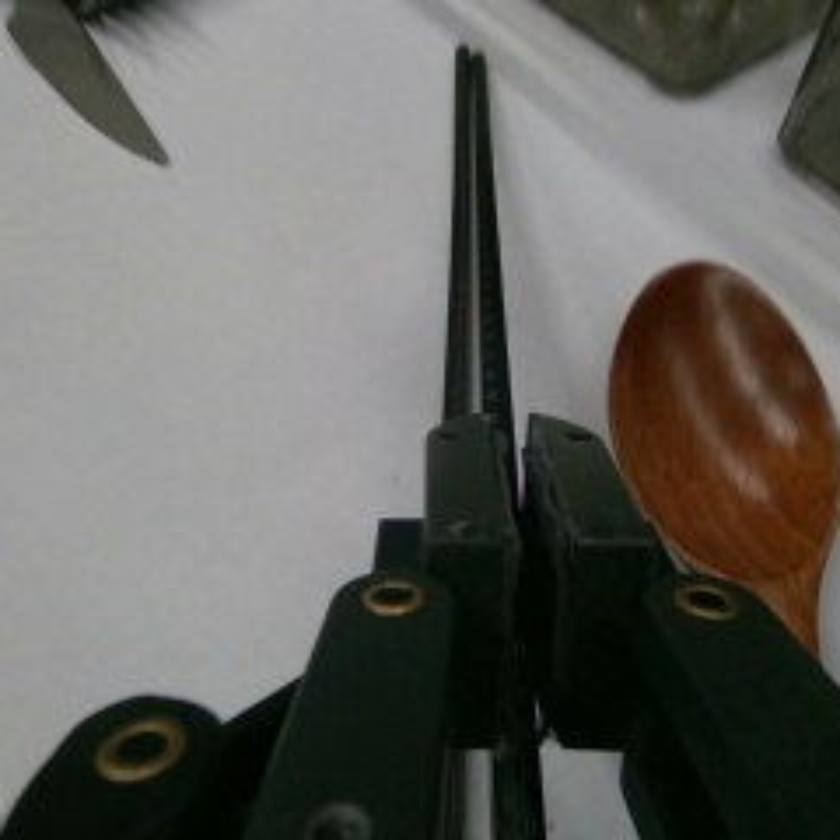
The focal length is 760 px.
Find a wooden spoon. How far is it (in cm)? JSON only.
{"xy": [726, 446], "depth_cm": 13.6}
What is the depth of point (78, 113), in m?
0.23
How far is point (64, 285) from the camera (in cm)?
19.0
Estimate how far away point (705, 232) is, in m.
0.18
